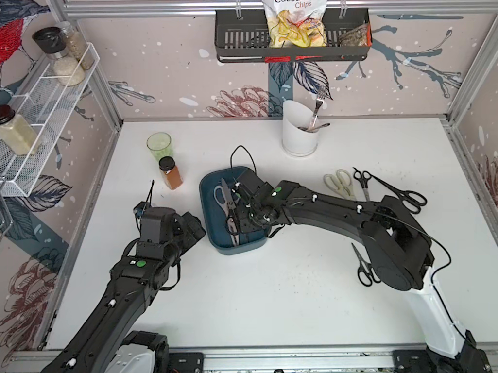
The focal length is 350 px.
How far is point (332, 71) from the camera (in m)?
1.163
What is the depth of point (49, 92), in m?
0.861
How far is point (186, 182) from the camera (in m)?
1.082
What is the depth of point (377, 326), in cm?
81.8
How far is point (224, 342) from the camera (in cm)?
80.1
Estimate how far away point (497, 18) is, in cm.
98.1
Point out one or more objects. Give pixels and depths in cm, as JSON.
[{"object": "green glass cup", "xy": [160, 144], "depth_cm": 111.5}, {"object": "white utensil holder cup", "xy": [300, 138], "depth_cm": 106.0}, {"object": "utensils in cup", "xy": [320, 92], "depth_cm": 121.8}, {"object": "clear spice jar back", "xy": [75, 44], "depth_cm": 86.0}, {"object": "yellow spice jar brown lid", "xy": [17, 132], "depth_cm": 67.8}, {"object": "black lid spice jar", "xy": [53, 41], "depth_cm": 78.8}]
